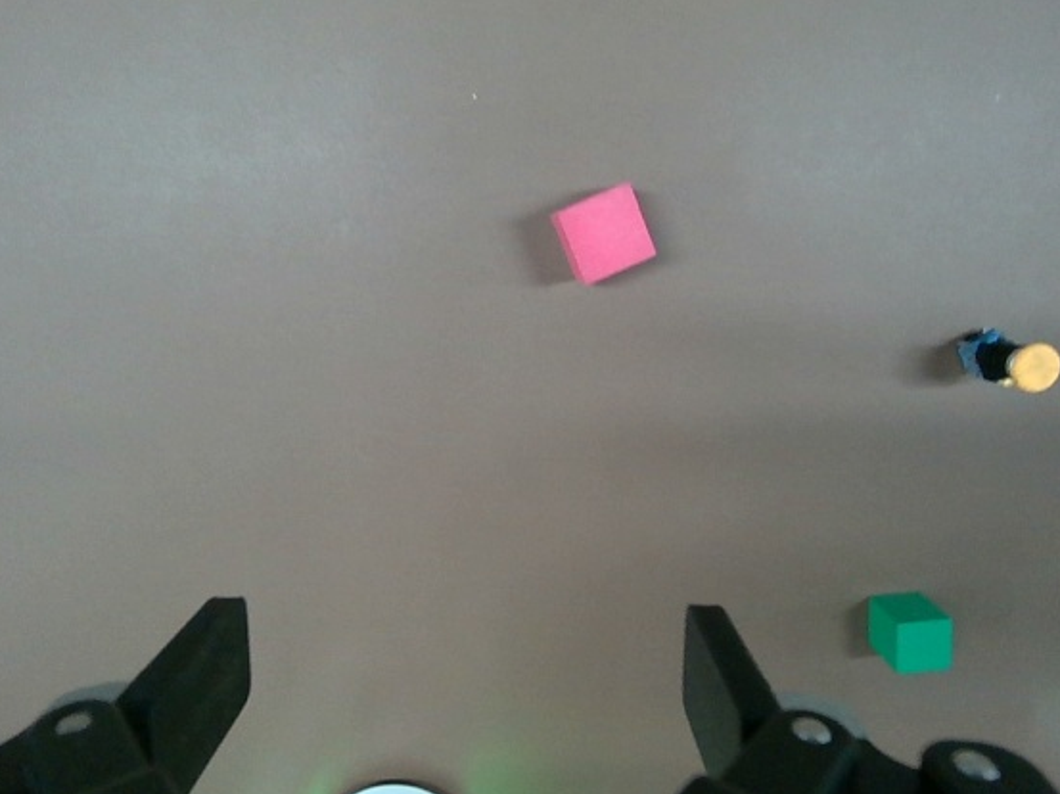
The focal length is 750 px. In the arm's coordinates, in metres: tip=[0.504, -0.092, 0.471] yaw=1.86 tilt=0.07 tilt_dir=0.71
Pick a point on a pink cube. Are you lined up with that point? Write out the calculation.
Pink cube: at (604, 233)
Going straight down, the gripper lands at: (487, 355)
Offset right in the picture ≈ 0.091 m
Offset up in the picture ≈ 0.100 m
Picture right, in the arm's axes = (cos(yaw), sin(yaw)) = (cos(1.86), sin(1.86)) = (-0.285, 0.958)
Picture up, in the arm's axes = (-sin(yaw), cos(yaw)) = (-0.958, -0.285)
Move = offset right × picture right + offset up × picture up = 0.091 × (-0.285, 0.958) + 0.100 × (-0.958, -0.285) = (-0.122, 0.059) m
Target = tip + move = (0.504, -0.092) + (-0.122, 0.059) = (0.382, -0.033) m
Distance to move = √((-0.122)² + 0.059²) = 0.136 m
Lined up (within 0.02 m)? 0.136 ≥ 0.02, so no
